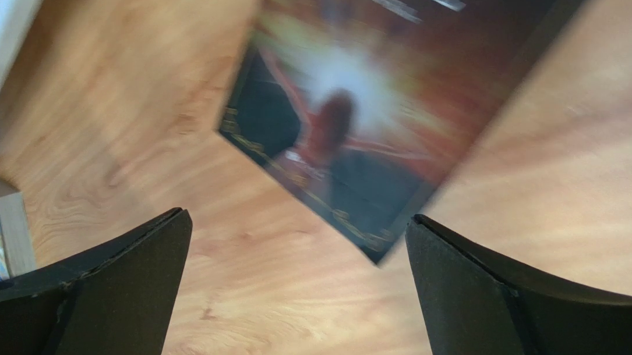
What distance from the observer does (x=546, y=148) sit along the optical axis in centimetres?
18.2

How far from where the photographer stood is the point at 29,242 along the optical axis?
48.8 cm

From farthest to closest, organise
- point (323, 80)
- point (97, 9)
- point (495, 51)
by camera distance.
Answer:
point (97, 9), point (323, 80), point (495, 51)

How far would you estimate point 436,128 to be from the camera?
0.616 feet

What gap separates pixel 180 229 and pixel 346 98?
0.116 m

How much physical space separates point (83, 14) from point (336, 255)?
0.933 feet

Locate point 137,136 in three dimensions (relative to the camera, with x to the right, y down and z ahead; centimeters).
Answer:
(-15.5, -3.6, 31.7)

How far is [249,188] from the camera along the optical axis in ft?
0.906

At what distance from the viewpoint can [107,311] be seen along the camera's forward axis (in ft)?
0.283

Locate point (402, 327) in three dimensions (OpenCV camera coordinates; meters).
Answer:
(0.057, 0.100, 0.252)

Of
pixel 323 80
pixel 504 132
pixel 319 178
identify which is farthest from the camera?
pixel 319 178

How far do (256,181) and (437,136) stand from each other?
134mm

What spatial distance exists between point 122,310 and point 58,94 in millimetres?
350

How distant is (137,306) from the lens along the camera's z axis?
0.102 m

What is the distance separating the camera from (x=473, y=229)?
8.26 inches

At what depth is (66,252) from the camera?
1.478 ft

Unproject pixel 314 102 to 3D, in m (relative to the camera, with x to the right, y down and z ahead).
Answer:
(-0.001, -0.044, 0.219)

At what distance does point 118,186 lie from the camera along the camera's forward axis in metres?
0.354

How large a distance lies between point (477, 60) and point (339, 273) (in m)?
0.160

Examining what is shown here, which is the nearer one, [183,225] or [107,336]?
[107,336]

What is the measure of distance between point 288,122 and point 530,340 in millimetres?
182

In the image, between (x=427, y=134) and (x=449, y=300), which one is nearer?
(x=449, y=300)

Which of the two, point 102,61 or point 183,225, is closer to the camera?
point 183,225
